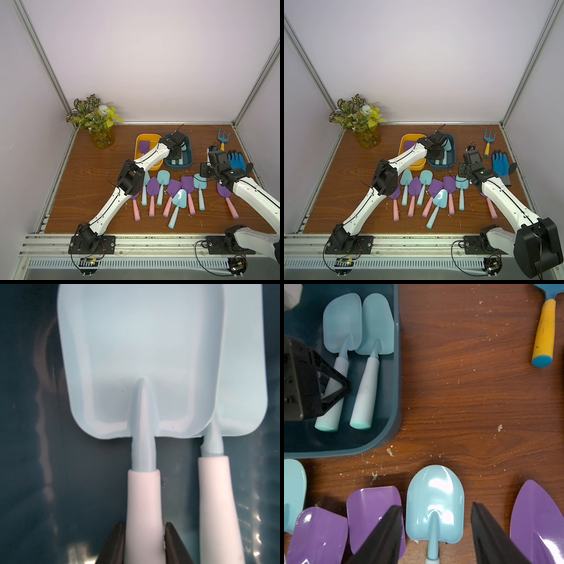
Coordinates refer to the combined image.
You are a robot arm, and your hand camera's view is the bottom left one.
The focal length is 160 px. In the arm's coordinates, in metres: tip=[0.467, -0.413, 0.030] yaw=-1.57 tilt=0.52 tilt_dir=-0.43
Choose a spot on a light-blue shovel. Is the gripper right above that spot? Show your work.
Light-blue shovel: at (140, 357)
Where the gripper would land: (141, 518)
Error right in the picture ≈ -0.003 m
Error up in the picture ≈ 0.086 m
Picture right, in the arm's axes = (cos(yaw), sin(yaw)) = (cos(-1.57), sin(-1.57)) = (0.001, -1.000)
Picture up, in the arm's axes = (-sin(yaw), cos(yaw)) = (1.000, 0.001)
Move = error right · picture right + error up · picture up = -0.003 · (0.001, -1.000) + 0.086 · (1.000, 0.001) = (0.086, 0.003) m
Target = tip + move = (0.467, -0.413) + (0.086, 0.003) = (0.553, -0.410) m
Length of the move = √(0.086² + 0.003²) = 0.086 m
Lined up (within 0.02 m)? 0.086 ≥ 0.02, so no
